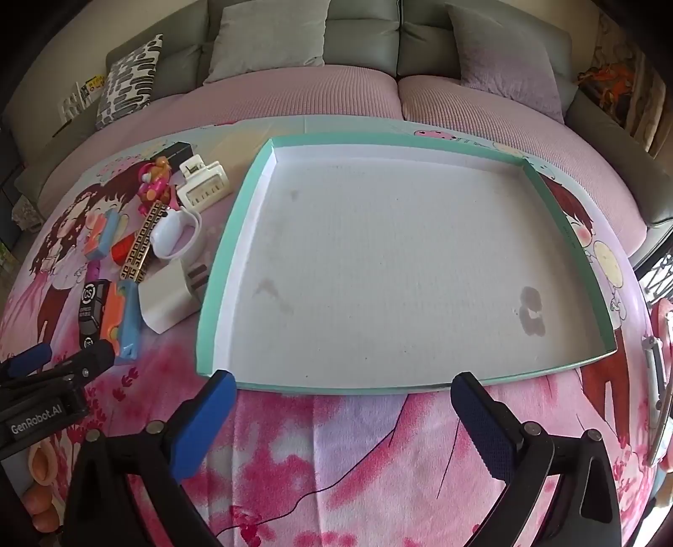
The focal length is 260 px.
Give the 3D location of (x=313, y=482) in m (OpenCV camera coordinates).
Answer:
(-0.015, 0.100, 0.113)

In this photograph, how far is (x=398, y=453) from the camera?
12.1 cm

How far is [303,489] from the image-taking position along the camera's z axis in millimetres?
111

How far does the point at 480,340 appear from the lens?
151 millimetres

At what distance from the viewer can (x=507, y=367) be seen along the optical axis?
0.14m

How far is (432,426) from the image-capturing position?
128mm

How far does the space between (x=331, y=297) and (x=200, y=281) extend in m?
0.10

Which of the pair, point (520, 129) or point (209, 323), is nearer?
point (209, 323)

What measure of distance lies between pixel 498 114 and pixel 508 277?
1.556 feet

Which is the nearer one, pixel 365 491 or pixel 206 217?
pixel 365 491

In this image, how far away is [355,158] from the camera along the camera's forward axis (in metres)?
0.24

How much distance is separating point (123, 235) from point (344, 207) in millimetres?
252

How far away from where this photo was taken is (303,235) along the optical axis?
0.19 metres

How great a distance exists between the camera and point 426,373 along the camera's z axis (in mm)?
143

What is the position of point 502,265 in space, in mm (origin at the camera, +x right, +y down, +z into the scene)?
(129, -25, 177)

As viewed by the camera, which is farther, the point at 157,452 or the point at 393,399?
the point at 393,399

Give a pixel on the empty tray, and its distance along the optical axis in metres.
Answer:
(420, 387), 0.125 metres

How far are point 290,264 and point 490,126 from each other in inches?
18.29
